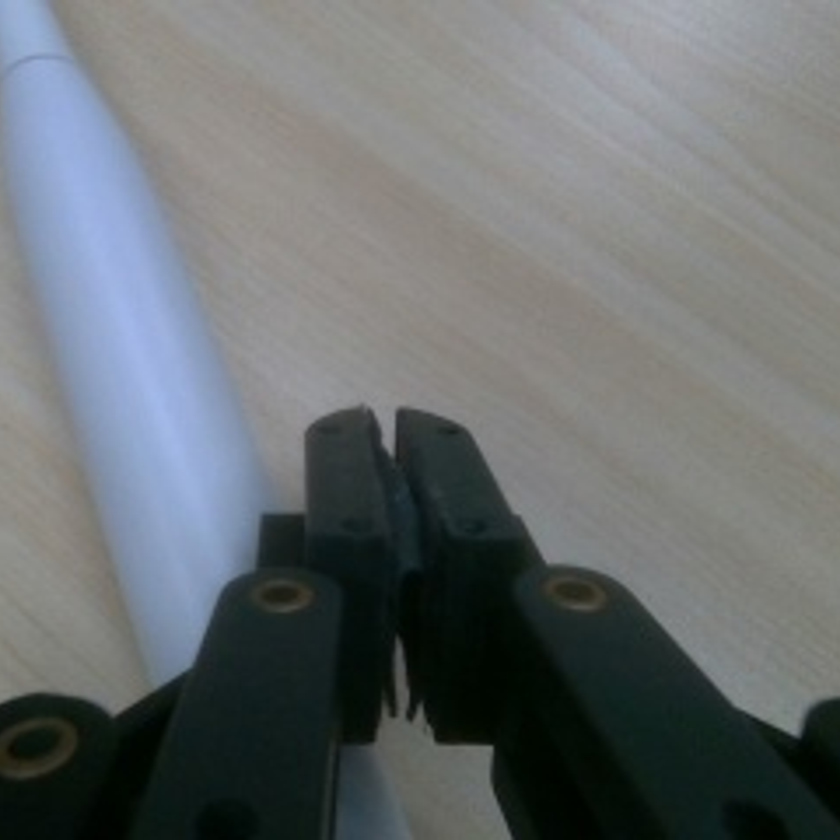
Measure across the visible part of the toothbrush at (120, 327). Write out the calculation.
Physical span ≈ 2.5 cm
Edge pixels: (52, 348), (196, 305)
Apparent span = √((196 − 52)² + (348 − 305)²) = 150 px
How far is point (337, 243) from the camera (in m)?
0.15
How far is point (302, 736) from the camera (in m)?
0.05
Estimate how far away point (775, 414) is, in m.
0.14
